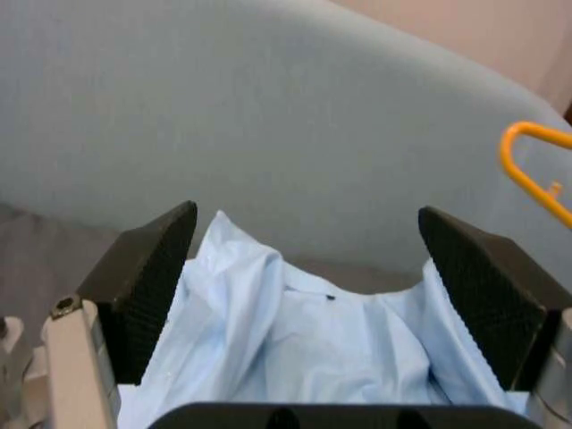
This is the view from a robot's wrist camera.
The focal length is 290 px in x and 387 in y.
Question: How distant is the surface at (x=111, y=368) from the surface at (x=291, y=227)?
Answer: Approximately 52.5 centimeters

Question: How far back from the lens is the surface at (x=187, y=188)?
Answer: Approximately 52.7 centimeters

Question: depth from camera for the surface at (x=291, y=227)
Answer: Approximately 59.7 centimeters

Question: Camera-to-surface at (x=111, y=368) range?
Answer: Approximately 7.5 centimeters

Question: At what distance from the camera does the surface at (x=63, y=119) appear?
Answer: Approximately 45.4 centimeters

